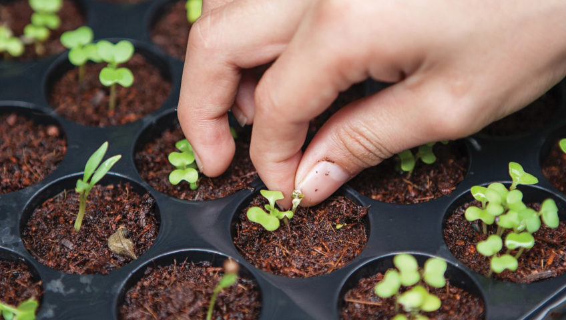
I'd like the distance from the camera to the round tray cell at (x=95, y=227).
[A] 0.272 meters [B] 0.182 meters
A
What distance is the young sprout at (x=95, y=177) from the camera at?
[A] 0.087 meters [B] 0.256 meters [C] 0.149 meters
B
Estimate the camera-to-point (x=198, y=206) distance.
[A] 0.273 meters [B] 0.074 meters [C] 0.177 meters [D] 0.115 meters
A
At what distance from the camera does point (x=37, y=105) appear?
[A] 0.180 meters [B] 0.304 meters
B
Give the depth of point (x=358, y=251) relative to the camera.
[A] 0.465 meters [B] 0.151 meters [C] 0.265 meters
C
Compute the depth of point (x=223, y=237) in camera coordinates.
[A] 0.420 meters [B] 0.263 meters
B
